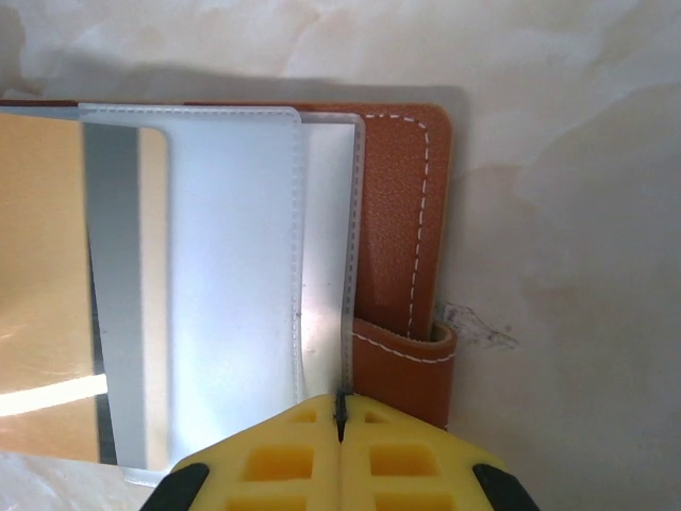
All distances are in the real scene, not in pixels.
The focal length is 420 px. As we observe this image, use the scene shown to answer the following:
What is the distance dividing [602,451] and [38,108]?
141 millimetres

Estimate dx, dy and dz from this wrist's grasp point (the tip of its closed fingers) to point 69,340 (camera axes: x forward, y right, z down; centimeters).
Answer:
(0.7, -6.6, -1.6)

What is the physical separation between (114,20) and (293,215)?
7.6 cm

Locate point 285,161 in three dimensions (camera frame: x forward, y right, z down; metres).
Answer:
(0.079, -0.010, -0.019)

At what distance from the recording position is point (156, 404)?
0.10m

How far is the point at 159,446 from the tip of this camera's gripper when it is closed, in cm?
4.9

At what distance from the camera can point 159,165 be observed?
8.6 cm

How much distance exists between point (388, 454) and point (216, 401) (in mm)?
45

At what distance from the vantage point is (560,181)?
0.07m

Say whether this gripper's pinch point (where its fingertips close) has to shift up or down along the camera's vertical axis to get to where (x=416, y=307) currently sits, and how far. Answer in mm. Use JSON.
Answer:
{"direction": "up", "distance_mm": 26}

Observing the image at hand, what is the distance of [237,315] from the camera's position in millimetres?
89

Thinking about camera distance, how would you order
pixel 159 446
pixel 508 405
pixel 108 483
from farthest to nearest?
pixel 108 483
pixel 159 446
pixel 508 405

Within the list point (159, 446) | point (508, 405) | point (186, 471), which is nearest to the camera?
point (186, 471)

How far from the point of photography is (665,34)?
0.198 feet

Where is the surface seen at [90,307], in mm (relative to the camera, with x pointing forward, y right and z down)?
(97, -58, 11)

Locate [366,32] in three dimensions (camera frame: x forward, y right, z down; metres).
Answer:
(0.079, 0.005, -0.043)

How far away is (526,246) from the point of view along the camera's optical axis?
0.07 meters

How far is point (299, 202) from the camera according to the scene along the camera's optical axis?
8.0cm

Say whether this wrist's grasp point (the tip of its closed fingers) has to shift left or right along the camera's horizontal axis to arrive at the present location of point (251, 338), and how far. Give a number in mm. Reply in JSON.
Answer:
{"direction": "left", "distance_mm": 20}

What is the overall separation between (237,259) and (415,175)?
0.04m

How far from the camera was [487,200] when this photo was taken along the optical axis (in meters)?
0.08

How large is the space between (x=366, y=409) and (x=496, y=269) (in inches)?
1.44

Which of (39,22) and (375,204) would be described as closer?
(375,204)

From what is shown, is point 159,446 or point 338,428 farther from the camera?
point 159,446

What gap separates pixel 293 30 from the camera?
85mm

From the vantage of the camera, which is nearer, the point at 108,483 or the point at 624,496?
the point at 624,496
